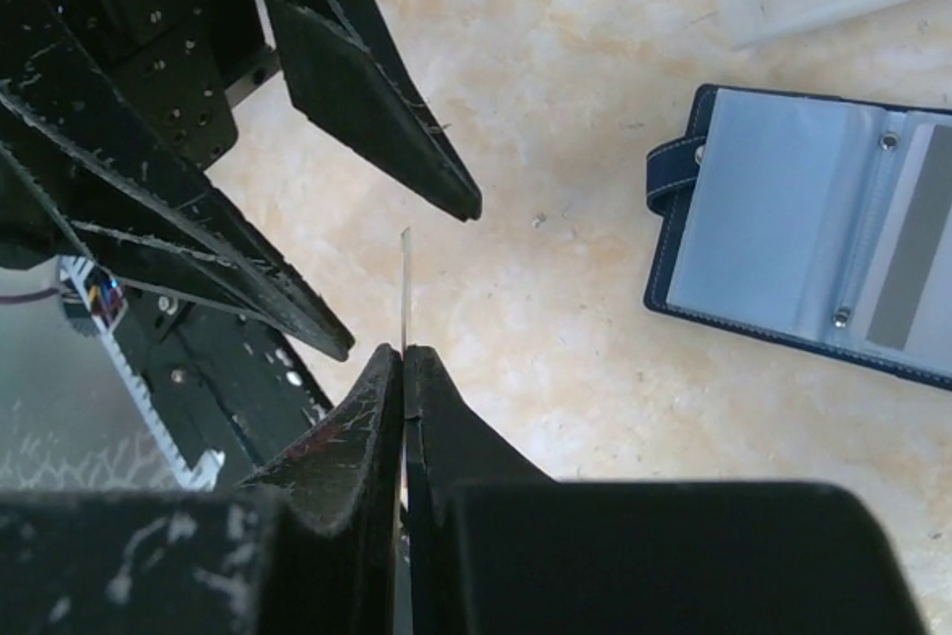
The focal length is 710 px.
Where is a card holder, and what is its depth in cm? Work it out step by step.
Location: (889, 231)
Edges: (869, 365), (895, 106)
Apparent span = √((895 − 869)² + (365 − 106)²) = 260 px
Actual span ≈ 10.3 cm
Distance = focal length × actual span / apparent span = 710 × 10.3 / 260 = 28.1 cm
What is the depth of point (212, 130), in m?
0.215
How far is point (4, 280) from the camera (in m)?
0.616
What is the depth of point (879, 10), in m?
0.284
